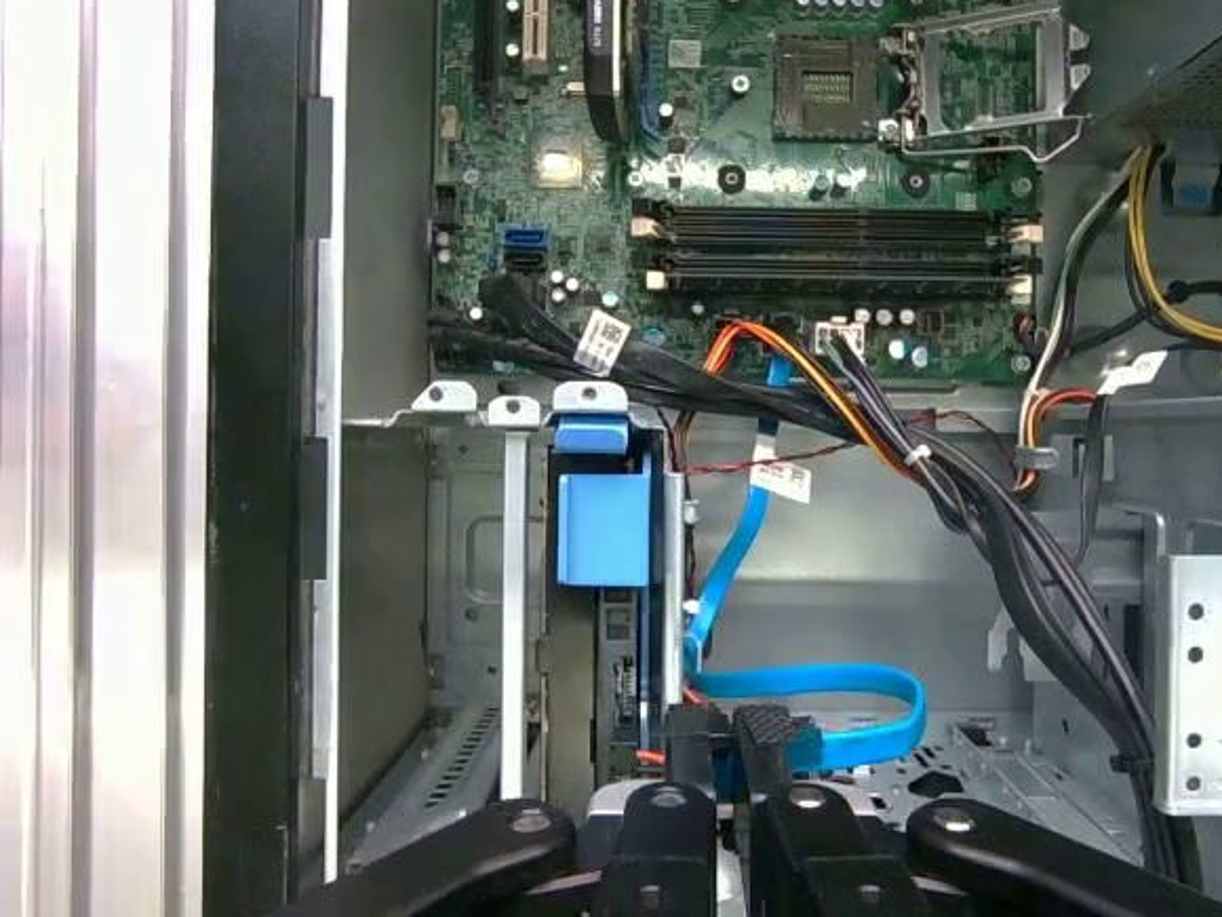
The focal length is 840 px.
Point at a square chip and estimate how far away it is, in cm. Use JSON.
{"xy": [826, 100], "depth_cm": 33.8}
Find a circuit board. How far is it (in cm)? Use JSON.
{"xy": [765, 9], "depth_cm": 33.9}
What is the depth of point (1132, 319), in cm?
34.4
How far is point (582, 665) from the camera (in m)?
0.202
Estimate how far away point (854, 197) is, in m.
0.338
